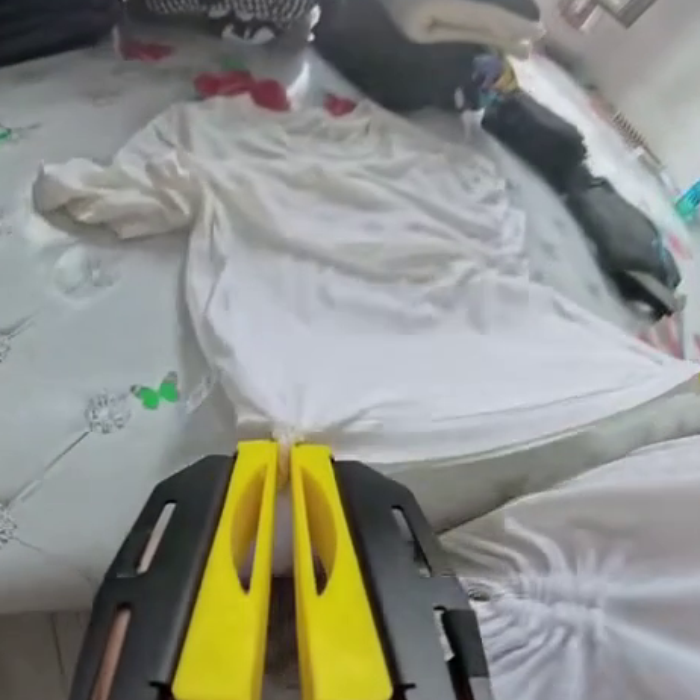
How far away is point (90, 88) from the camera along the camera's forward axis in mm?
421

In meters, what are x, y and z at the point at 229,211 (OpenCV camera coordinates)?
(-0.115, -0.141, 0.408)

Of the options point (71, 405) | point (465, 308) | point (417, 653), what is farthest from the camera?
point (465, 308)

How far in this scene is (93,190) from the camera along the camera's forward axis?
1.141ft

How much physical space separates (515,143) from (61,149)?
0.776 m

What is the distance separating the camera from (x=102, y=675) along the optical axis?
1.85 inches

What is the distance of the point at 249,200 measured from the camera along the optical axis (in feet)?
1.387

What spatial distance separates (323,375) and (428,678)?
1.010 ft

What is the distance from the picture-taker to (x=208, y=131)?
0.455 meters

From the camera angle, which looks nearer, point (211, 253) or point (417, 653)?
point (417, 653)

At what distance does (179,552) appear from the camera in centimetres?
7.4

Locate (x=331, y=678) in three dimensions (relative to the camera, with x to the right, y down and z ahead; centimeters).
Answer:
(-0.2, 5.2, 5.5)

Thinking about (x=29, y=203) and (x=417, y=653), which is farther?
(x=29, y=203)

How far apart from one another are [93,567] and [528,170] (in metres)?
0.917

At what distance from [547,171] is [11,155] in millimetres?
885

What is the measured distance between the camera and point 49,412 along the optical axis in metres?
0.251

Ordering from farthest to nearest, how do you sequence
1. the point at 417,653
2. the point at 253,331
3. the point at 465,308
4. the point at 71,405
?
the point at 465,308
the point at 253,331
the point at 71,405
the point at 417,653

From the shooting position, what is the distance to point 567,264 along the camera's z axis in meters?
0.675

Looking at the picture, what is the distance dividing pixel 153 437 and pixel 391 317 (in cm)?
25.3

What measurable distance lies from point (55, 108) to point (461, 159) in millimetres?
573

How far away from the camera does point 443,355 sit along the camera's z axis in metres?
0.432

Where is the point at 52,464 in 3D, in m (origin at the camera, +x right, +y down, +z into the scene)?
(-0.201, 0.070, 0.235)

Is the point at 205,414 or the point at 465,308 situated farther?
the point at 465,308
